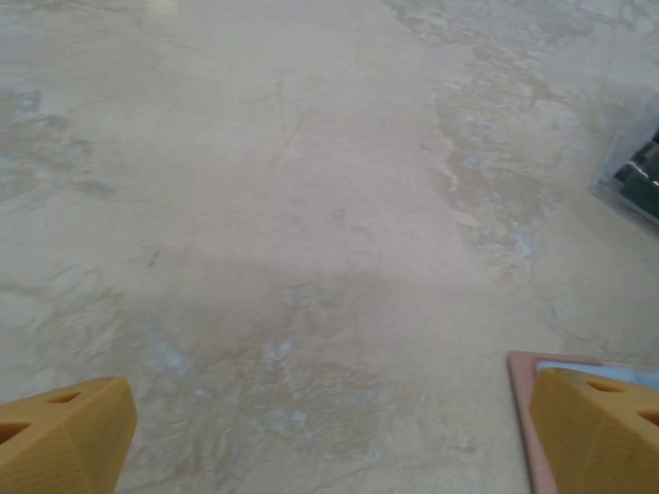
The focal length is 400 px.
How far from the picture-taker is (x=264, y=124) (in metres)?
0.267

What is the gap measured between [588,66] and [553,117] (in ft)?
0.358

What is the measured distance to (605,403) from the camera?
0.237 ft

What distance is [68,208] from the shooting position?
210 millimetres

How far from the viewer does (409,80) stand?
1.056 feet

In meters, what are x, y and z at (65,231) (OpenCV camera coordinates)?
(-0.133, -0.007, 0.204)

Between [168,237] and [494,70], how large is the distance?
0.313 m

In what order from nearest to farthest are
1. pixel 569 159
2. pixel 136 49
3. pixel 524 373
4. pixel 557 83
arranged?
pixel 524 373
pixel 136 49
pixel 569 159
pixel 557 83

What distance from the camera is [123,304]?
7.59 inches

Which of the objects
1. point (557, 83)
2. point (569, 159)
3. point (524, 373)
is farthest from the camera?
point (557, 83)

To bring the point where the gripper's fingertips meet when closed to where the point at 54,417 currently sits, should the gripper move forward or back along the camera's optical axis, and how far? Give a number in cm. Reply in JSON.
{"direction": "back", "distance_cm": 2.2}

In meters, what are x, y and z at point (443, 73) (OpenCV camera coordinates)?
(0.099, -0.144, 0.336)

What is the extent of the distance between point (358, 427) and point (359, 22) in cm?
32.2

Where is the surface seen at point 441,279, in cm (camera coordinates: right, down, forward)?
(6.9, 2.1, 23.8)

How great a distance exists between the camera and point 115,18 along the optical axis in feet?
0.938

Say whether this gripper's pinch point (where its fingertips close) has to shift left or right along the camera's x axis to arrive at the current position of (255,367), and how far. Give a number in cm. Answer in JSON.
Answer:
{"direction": "left", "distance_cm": 3.4}

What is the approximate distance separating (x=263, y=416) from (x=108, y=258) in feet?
0.360

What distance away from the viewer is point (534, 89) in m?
0.355

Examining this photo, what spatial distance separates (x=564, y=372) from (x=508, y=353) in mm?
151

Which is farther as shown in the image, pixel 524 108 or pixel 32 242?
pixel 524 108

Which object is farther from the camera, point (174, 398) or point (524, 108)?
point (524, 108)

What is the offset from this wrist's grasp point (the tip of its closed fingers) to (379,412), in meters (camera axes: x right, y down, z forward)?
(0.025, 0.047, 0.100)

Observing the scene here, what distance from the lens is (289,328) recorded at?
20.5 cm

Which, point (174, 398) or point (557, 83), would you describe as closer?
point (174, 398)

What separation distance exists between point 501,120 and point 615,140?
111 mm

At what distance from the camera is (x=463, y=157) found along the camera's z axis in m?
0.292

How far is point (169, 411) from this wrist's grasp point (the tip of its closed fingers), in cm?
11.4
